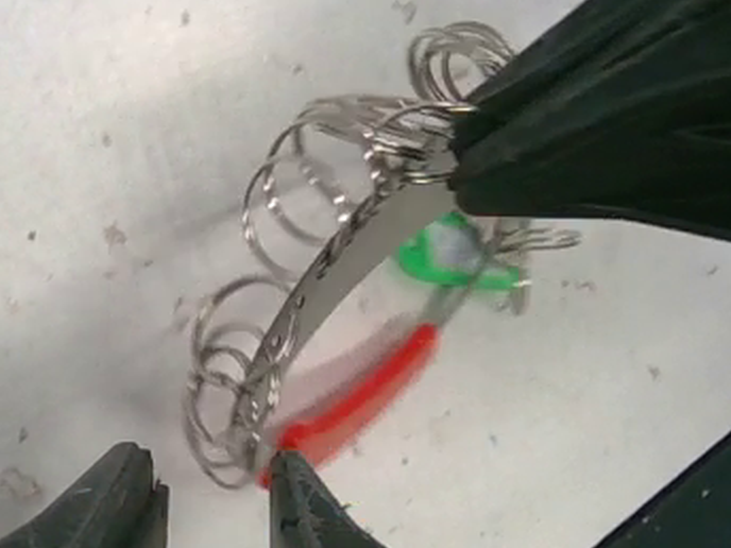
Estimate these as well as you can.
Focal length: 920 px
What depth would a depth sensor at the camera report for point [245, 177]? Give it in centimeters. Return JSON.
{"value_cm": 24.1}
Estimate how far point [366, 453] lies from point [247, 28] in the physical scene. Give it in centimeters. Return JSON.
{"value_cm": 11.8}
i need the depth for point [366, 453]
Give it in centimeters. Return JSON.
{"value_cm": 25.4}
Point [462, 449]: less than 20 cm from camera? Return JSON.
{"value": false}
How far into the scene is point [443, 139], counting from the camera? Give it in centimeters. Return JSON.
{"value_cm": 17.0}
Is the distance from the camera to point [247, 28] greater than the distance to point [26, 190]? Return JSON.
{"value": true}
